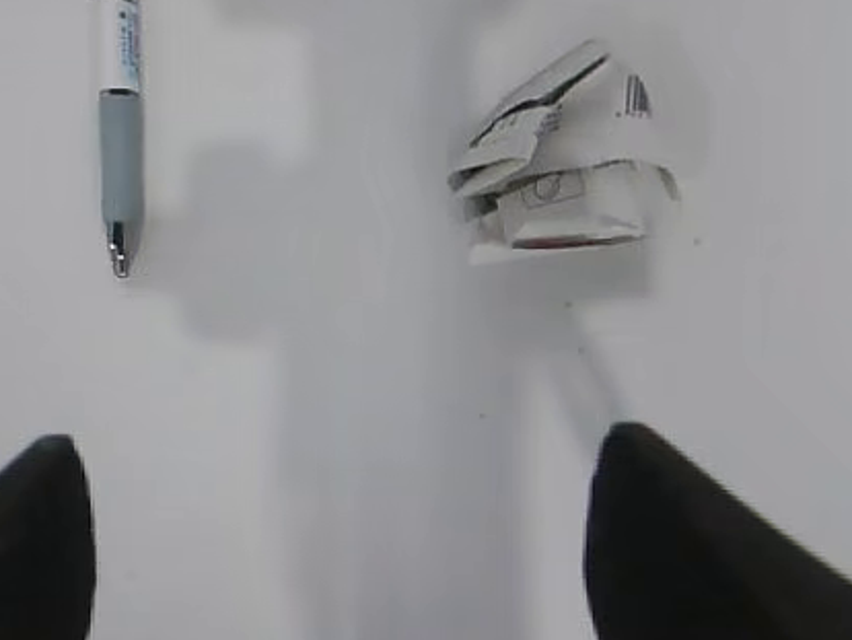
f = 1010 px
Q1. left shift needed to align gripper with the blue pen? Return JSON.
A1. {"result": true}

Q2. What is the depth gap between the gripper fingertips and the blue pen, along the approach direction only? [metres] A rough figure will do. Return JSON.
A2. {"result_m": 0.20}

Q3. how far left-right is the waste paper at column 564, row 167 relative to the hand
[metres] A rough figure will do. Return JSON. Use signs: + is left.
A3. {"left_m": -0.06}

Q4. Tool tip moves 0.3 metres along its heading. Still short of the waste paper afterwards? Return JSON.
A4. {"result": false}

